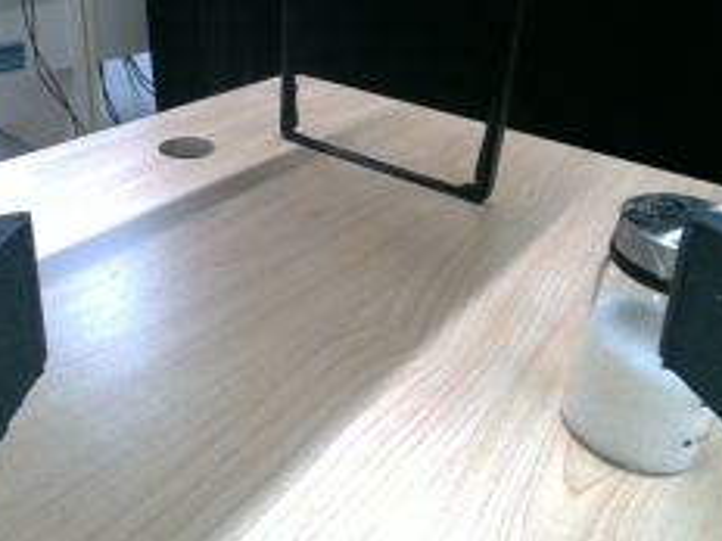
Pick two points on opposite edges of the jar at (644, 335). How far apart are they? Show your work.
True size ≈ 12.5 cm
Edges: (631, 469), (659, 193)
Apparent size = √((659 - 631)² + (469 - 193)²) = 277 px
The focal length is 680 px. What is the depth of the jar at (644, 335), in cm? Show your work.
Distance from the camera = focal length × true size / apparent size = 680 × 12.5 / 277 = 30.7 cm
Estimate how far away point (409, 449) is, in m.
0.314
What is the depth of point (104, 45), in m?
1.844
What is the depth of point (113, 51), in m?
1.875
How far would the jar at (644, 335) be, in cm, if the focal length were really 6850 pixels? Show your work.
Distance from the camera = focal length × true size / apparent size = 6850 × 12.5 / 277 = 309.1 cm
